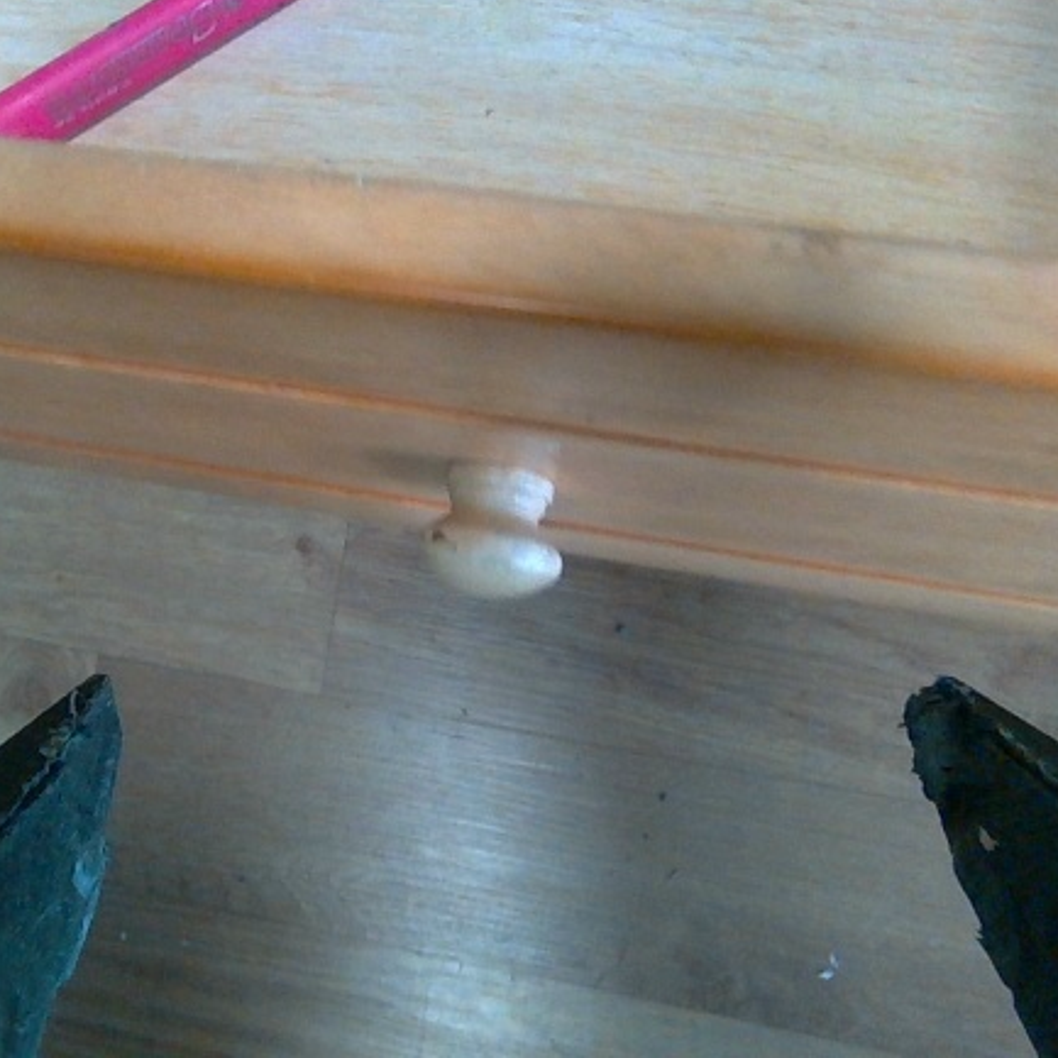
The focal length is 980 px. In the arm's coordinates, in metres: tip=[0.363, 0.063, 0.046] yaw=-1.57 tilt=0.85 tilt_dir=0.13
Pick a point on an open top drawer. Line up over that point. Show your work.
Open top drawer: pixel (419, 326)
Spot straight below the gripper: (538, 783)
Error right in the image ≈ -0.008 m
Error up in the image ≈ 0.042 m
Image right, in the arm's axes = (cos(yaw), sin(yaw)) = (cos(-1.57), sin(-1.57)) = (0.001, -1.000)
Image up, in the arm's axes = (-sin(yaw), cos(yaw)) = (1.000, 0.001)
Move = error right * image right + error up * image up = -0.008 * (0.001, -1.000) + 0.042 * (1.000, 0.001) = (0.042, 0.008) m
New position = tip + move = (0.363, 0.063) + (0.042, 0.008) = (0.405, 0.071) m
Length of the move = sqrt(0.042^2 + 0.008^2) = 0.043 m
Already lined up (within 0.02 m)? 0.043 >= 0.02, so no
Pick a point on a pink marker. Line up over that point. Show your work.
Pink marker: pixel (186, 23)
Spot straight below the gripper: (538, 783)
Error right in the image ≈ -0.077 m
Error up in the image ≈ 0.167 m
Image right, in the arm's axes = (cos(yaw), sin(yaw)) = (cos(-1.57), sin(-1.57)) = (0.001, -1.000)
Image up, in the arm's axes = (-sin(yaw), cos(yaw)) = (1.000, 0.001)
Move = error right * image right + error up * image up = -0.077 * (0.001, -1.000) + 0.167 * (1.000, 0.001) = (0.167, 0.077) m
New position = tip + move = (0.363, 0.063) + (0.167, 0.077) = (0.530, 0.140) m
Length of the move = sqrt(0.167^2 + 0.077^2) = 0.184 m
Already lined up (within 0.02 m)? 0.184 >= 0.02, so no
